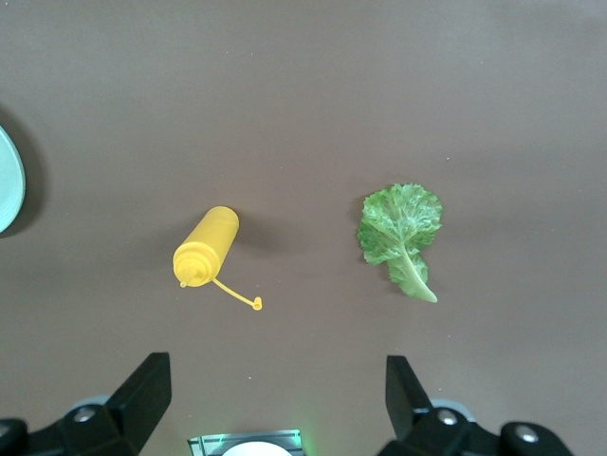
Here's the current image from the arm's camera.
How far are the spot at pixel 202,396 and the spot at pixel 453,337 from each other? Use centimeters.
~42.2 centimeters
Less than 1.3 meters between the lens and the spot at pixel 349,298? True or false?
true
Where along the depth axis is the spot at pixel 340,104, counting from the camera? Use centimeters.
~45.2 centimeters
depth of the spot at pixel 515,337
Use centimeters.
~58.2 centimeters
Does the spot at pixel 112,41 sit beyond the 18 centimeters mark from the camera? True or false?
true
